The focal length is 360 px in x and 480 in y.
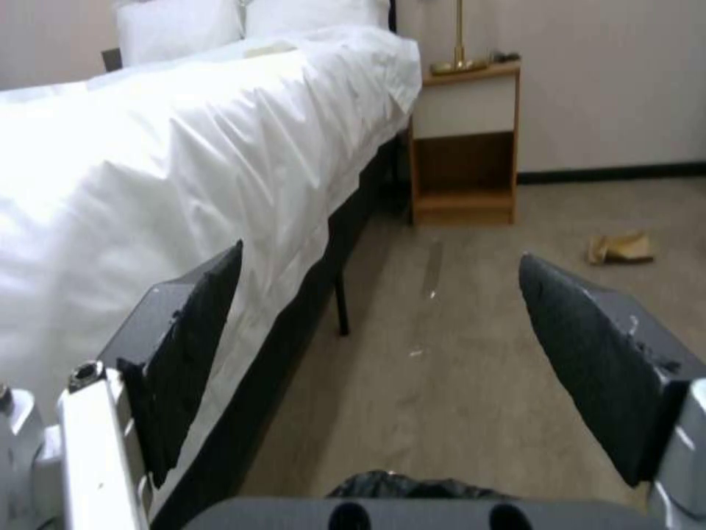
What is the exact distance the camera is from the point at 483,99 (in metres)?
1.29

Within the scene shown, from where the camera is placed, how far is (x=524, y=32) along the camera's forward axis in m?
1.51

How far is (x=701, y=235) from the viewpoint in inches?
45.30

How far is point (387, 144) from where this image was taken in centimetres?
143.4

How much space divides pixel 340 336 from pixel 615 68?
4.640 ft

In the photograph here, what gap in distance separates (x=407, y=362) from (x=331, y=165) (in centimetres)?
44.0

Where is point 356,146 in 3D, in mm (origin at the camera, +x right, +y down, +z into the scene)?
(14, -191, 788)

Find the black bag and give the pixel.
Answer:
(411, 485)

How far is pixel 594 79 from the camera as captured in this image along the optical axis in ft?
4.89

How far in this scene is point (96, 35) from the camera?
1.90 metres

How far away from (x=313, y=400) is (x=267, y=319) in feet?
1.38

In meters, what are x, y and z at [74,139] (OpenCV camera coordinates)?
(-0.213, -0.072, 0.277)

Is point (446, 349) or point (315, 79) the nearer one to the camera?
point (315, 79)

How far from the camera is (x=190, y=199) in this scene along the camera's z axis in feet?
1.09

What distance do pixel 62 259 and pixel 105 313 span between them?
0.04 m

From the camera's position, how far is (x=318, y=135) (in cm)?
58.2

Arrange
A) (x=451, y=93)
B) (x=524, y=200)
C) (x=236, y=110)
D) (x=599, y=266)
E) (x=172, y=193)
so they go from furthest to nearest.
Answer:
(x=524, y=200) → (x=451, y=93) → (x=599, y=266) → (x=236, y=110) → (x=172, y=193)

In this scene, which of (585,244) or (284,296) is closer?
(284,296)
